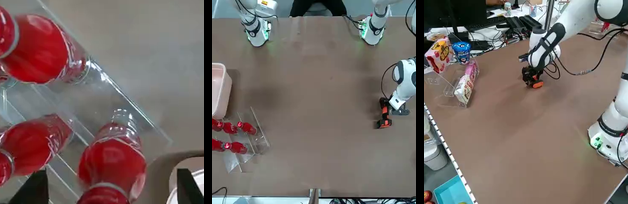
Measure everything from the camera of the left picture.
The lateral offset of the Coca-Cola bottle located at (108, 187) from the gripper fingertips is 0.1 centimetres left.
